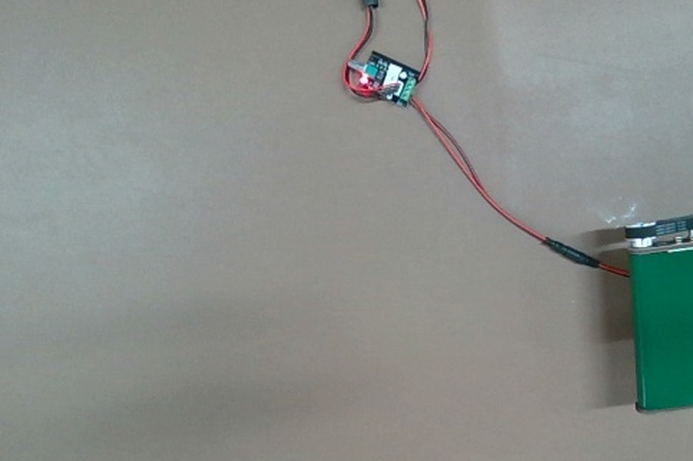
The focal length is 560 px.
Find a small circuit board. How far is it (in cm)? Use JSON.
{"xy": [384, 72], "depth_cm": 51.5}
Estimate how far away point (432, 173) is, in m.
0.544
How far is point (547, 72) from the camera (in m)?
0.528
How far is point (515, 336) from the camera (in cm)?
57.6
